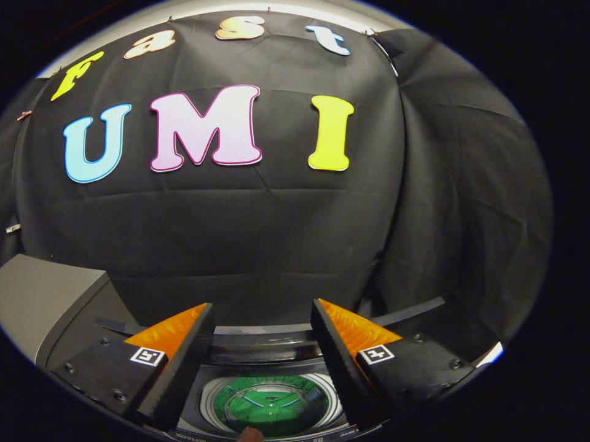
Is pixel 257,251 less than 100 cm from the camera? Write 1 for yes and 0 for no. 1
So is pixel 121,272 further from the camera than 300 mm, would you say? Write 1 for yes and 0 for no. 1
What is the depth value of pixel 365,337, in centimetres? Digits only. 9.1
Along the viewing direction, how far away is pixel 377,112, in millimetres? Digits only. 604
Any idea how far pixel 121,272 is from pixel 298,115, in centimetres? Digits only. 88.9
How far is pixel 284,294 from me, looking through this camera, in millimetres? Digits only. 720
